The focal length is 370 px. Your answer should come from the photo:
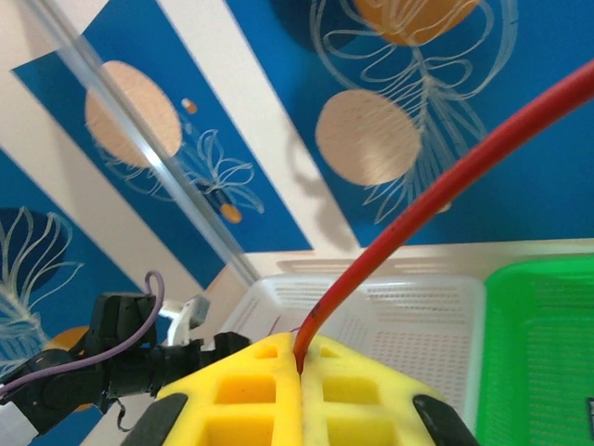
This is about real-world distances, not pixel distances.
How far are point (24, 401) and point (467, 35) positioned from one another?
61.5 centimetres

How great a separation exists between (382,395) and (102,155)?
86.1 centimetres

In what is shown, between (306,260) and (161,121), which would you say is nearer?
(161,121)

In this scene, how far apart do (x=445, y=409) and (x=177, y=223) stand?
0.905 meters

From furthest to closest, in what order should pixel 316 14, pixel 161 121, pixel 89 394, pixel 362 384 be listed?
pixel 161 121 > pixel 316 14 > pixel 89 394 > pixel 362 384

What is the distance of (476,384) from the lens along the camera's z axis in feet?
1.484

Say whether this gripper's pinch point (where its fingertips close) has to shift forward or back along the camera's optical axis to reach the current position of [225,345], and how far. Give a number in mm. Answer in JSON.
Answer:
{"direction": "forward", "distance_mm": 403}

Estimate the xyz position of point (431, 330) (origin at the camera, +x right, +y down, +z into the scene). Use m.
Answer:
(0.246, 0.194, 0.657)

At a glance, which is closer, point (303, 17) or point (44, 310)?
point (303, 17)

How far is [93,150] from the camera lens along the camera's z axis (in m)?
0.776

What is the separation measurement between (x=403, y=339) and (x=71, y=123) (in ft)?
2.591

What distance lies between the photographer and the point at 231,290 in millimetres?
1013

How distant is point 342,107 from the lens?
1.835 feet

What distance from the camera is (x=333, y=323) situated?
670 millimetres

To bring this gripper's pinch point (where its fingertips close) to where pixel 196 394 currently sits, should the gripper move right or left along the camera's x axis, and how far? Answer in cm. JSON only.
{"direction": "left", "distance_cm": 1.9}

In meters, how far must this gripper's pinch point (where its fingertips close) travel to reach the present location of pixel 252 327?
0.812

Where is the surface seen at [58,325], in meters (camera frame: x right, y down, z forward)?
(-0.459, 0.199, 0.701)

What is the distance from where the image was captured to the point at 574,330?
0.538 m

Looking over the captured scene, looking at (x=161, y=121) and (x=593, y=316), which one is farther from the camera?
(x=161, y=121)

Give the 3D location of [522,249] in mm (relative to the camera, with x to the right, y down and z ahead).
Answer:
(358, 42, 569)

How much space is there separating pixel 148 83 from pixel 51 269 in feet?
1.363

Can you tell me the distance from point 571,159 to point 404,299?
342 millimetres

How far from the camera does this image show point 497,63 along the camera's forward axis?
42.0 cm

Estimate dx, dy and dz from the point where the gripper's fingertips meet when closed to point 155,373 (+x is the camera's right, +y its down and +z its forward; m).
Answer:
(-0.177, 0.155, 0.361)

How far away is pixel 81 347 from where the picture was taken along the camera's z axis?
43.9 centimetres

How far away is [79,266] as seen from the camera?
738 mm

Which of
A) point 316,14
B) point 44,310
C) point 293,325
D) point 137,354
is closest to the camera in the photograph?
point 137,354
